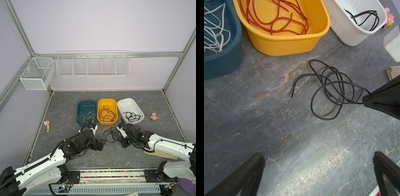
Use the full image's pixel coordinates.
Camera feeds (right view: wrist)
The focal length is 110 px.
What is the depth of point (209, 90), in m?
0.178
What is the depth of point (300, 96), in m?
0.229
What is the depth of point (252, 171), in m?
0.079
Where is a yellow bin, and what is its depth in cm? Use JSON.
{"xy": [286, 45], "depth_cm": 20.0}
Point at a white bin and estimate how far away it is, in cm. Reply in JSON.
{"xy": [347, 32], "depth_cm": 28.0}
